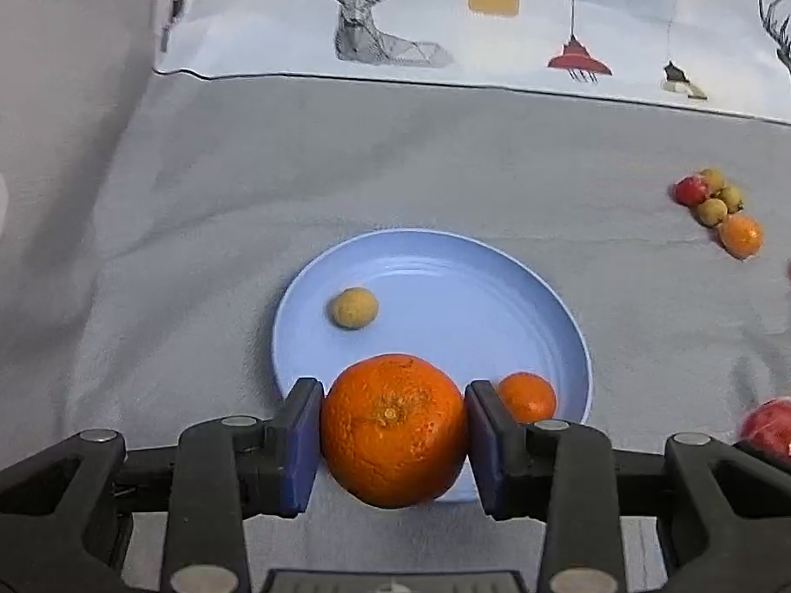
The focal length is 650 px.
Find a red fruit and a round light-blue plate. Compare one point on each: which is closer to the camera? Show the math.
Red fruit: at (786, 428), depth ≈ 16.9 cm
Round light-blue plate: at (462, 307), depth ≈ 43.0 cm
Compare the depths: 16.9 < 43.0
Answer: red fruit
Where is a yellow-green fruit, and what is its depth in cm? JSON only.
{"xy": [352, 307], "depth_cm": 40.0}
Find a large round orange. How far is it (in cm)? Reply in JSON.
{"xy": [395, 412], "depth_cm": 12.8}
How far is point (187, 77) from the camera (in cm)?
57.7
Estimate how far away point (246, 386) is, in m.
0.366
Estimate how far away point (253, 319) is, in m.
0.399
